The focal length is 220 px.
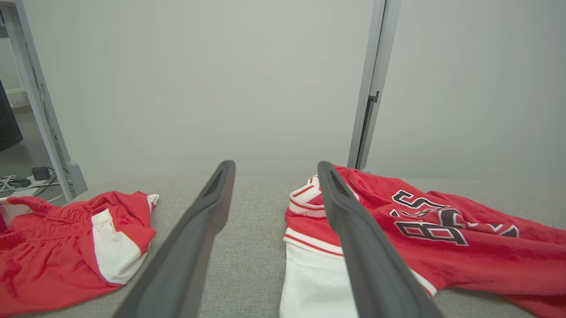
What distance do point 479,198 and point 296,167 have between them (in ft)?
1.560

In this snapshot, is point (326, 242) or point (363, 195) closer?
point (326, 242)

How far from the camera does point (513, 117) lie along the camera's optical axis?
663 millimetres

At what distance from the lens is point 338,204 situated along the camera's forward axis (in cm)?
8.1

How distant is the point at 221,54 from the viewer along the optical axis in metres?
0.598

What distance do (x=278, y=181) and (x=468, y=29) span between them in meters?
0.669

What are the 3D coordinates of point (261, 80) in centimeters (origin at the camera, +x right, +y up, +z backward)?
(-6.3, 21.4, -62.6)

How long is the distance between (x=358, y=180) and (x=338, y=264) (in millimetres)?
149

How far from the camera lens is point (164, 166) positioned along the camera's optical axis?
0.736 meters

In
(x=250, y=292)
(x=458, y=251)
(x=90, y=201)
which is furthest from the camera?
(x=90, y=201)

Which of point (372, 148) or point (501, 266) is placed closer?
point (501, 266)

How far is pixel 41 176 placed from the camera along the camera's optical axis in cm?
95.5

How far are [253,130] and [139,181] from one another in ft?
1.133

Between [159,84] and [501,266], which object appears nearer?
[501,266]

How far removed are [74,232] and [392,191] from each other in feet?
1.376

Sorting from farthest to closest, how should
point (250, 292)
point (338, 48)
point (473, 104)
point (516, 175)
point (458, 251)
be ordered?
point (516, 175) > point (473, 104) > point (338, 48) > point (458, 251) > point (250, 292)

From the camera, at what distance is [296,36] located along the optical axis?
0.582m

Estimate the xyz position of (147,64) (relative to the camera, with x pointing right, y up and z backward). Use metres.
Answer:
(-0.388, 0.257, -0.606)

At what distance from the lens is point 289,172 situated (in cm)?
74.3

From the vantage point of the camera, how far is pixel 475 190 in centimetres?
40.8

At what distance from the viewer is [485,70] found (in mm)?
611

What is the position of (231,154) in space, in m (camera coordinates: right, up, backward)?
(-0.170, -0.003, -0.714)

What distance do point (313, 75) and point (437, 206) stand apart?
0.461 m
